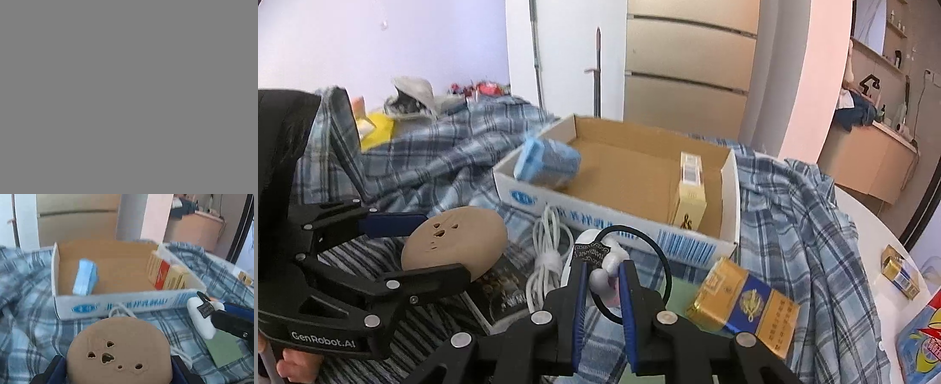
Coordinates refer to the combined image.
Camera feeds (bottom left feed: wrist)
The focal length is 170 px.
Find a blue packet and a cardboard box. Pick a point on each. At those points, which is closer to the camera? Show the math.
Blue packet: pixel (85, 277), depth ≈ 19.0 cm
Cardboard box: pixel (115, 300), depth ≈ 21.6 cm
Compare the depths: 19.0 < 21.6
Answer: blue packet
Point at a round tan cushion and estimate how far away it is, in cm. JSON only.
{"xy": [119, 364], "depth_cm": 10.7}
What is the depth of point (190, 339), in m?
0.220
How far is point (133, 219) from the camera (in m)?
1.303
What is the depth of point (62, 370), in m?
0.105
